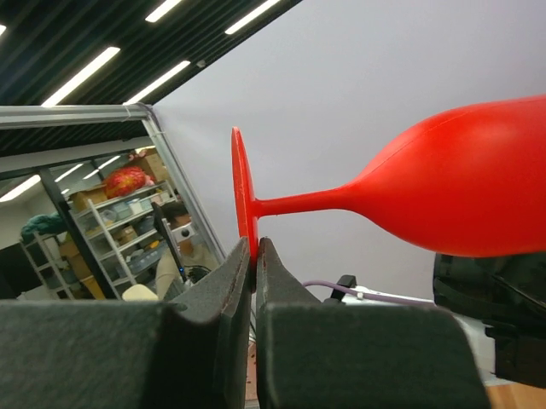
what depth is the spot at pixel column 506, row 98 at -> 62.5cm
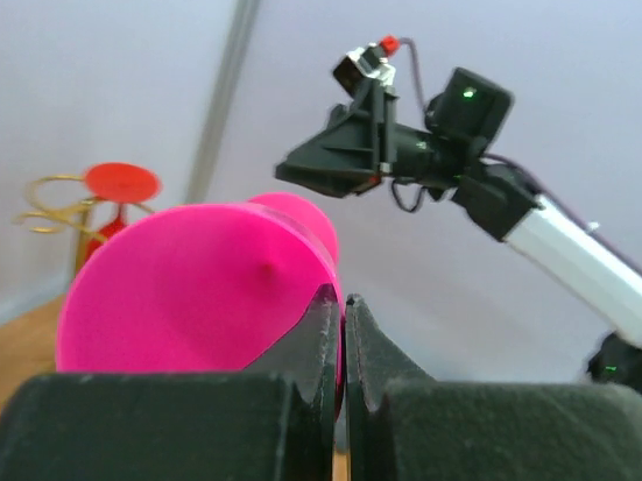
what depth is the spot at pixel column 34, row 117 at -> 59.5cm
